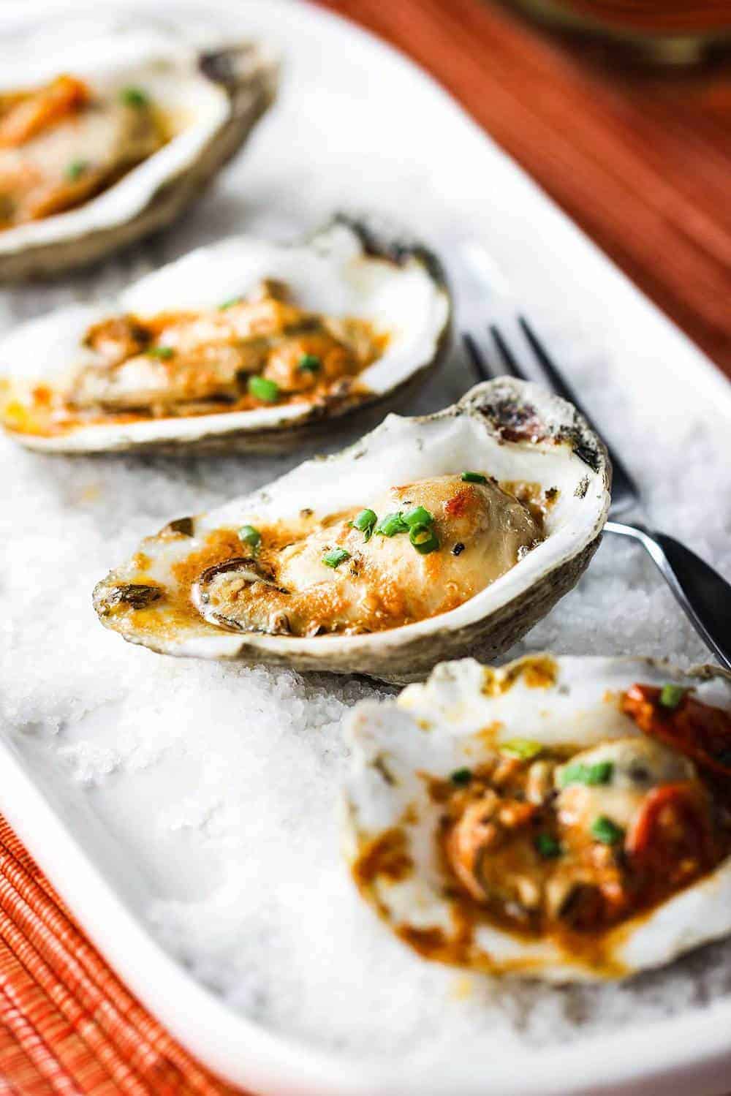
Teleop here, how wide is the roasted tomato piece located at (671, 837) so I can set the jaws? 1.4 centimetres
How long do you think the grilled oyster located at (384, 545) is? 9.8 centimetres
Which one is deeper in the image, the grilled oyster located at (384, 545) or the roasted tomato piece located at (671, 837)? The grilled oyster
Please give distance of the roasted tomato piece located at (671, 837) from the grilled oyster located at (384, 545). 8.0 centimetres
